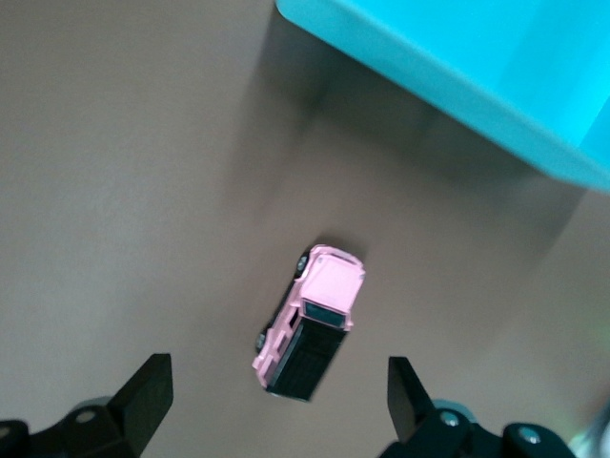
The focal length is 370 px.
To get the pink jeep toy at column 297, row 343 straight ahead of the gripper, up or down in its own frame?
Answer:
down
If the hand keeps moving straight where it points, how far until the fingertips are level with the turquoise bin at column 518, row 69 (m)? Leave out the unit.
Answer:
0.172
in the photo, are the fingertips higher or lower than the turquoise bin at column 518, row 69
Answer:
lower
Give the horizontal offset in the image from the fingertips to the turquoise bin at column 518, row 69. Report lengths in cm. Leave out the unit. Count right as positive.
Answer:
+19.4
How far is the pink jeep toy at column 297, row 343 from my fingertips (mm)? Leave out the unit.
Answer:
132
